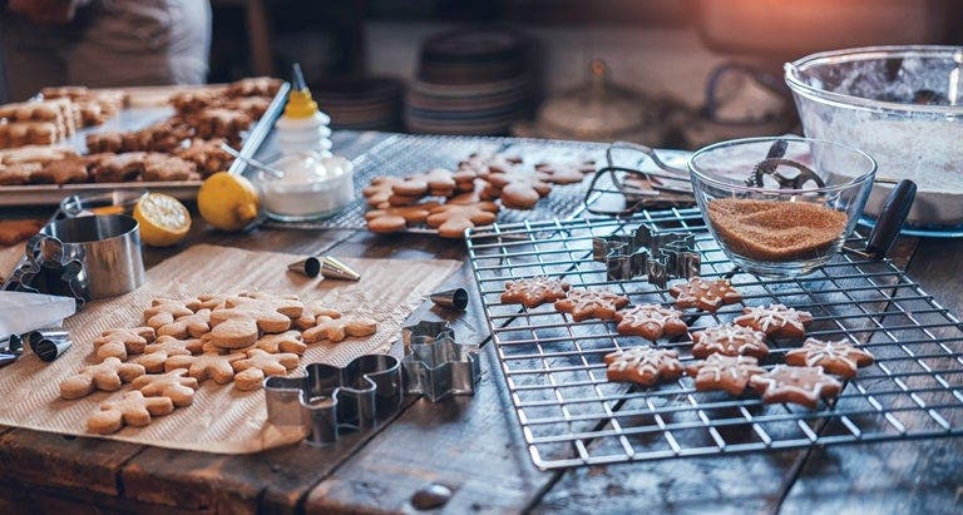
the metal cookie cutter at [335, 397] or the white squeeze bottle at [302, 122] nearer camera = metal cookie cutter
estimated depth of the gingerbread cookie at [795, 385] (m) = 1.06
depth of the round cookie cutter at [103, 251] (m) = 1.31
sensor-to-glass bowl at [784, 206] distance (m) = 1.25
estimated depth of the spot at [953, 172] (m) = 1.36
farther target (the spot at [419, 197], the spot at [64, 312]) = spot at [419, 197]
